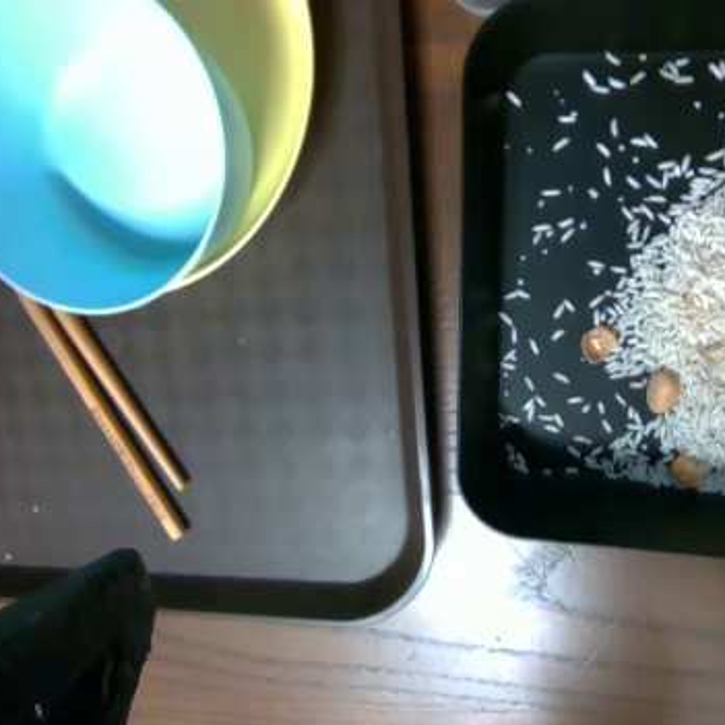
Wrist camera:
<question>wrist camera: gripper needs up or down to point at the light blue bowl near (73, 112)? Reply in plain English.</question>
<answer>Aiming the end effector at the light blue bowl requires, in the camera image, a move up.</answer>
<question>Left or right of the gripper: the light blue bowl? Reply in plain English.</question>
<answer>With the gripper as reference, the light blue bowl sits to the left.</answer>
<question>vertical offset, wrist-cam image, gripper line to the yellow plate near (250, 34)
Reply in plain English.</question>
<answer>Viewed through the wrist-mounted camera, the yellow plate is displaced vertically from the gripper's boresight by 82 millimeters up.</answer>
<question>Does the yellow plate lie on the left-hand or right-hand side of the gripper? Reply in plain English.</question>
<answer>With the gripper as reference, the yellow plate sits to the left.</answer>
